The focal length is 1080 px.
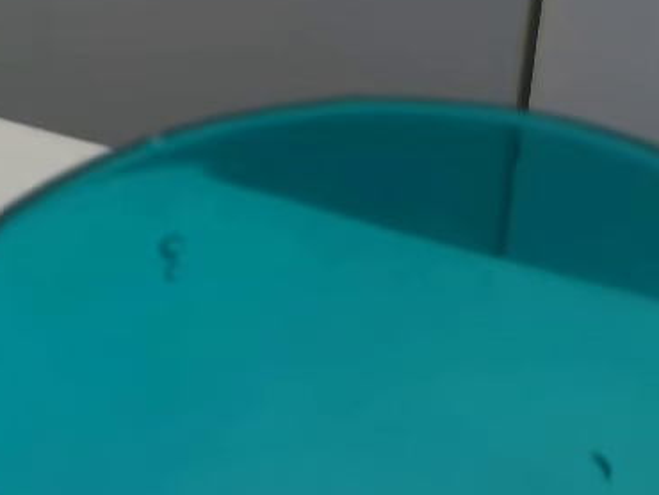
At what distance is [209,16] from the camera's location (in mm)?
401

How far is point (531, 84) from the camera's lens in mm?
383

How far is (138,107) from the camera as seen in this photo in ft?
1.44

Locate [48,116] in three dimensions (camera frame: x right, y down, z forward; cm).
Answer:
(-11.9, -5.6, 45.6)

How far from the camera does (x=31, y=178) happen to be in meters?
0.27

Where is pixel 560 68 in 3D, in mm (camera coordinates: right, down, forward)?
(77, -60, 372)

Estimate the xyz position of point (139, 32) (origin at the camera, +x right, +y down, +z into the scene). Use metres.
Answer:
(-0.073, -0.082, 0.414)

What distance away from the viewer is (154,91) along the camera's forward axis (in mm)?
432

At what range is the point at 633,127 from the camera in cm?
37.8

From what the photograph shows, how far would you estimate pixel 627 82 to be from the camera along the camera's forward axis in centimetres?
36.7

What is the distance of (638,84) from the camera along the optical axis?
36.6 centimetres

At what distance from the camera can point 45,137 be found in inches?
10.98
